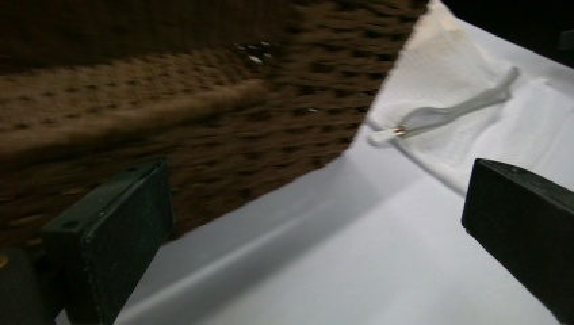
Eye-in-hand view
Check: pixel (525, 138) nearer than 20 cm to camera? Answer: no
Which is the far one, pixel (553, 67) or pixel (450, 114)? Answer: pixel (553, 67)
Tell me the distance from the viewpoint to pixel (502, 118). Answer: about 30.5 cm
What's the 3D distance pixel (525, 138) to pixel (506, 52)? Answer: about 25.3 cm
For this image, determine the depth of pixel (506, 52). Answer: about 45.7 cm
